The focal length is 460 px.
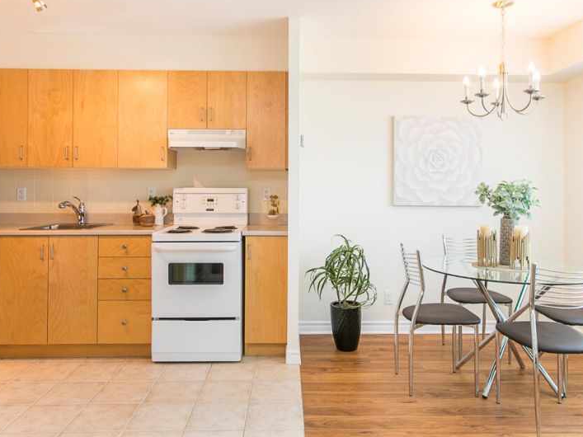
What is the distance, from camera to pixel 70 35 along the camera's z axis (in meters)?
3.77

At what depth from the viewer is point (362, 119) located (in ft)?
13.1

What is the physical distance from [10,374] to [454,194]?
12.0 ft

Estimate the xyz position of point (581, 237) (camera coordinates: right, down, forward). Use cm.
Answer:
(241, 14, 381)

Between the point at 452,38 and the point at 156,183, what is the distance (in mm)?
2803

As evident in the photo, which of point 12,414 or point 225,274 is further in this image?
point 225,274

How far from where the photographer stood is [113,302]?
3503 mm

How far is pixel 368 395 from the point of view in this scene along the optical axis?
2.91 meters

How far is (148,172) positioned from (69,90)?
0.90 meters

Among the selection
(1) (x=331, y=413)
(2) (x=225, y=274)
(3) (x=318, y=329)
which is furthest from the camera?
(3) (x=318, y=329)

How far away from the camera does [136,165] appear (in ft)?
12.4

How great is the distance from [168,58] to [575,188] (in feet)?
11.8

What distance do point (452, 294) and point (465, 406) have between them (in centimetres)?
89

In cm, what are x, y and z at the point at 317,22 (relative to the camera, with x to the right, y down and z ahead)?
(20, -150, 342)

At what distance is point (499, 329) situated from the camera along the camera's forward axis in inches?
107

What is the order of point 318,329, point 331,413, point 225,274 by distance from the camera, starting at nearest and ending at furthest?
point 331,413 → point 225,274 → point 318,329

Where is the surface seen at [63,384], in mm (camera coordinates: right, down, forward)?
(-1472, 1064, 3126)

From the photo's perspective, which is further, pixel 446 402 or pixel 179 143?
pixel 179 143

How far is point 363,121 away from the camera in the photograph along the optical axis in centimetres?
401

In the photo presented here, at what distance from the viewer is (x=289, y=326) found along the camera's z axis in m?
3.47

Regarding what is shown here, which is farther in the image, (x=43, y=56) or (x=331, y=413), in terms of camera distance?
(x=43, y=56)

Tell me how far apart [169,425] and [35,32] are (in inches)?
127

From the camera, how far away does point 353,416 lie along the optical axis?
265cm
